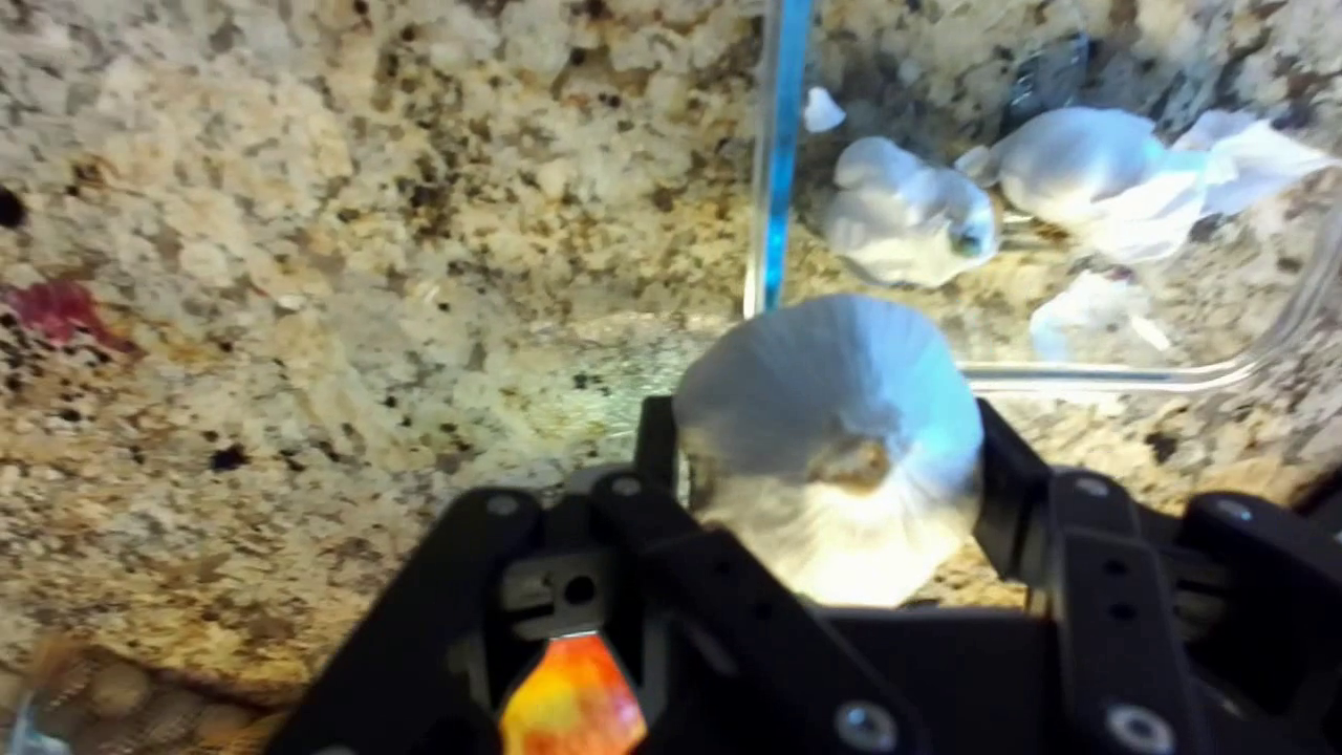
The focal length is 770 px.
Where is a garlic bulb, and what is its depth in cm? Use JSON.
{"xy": [826, 410], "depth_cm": 12.9}
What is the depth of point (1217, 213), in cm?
26.5
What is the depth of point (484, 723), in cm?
8.0
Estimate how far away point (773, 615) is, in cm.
8.8
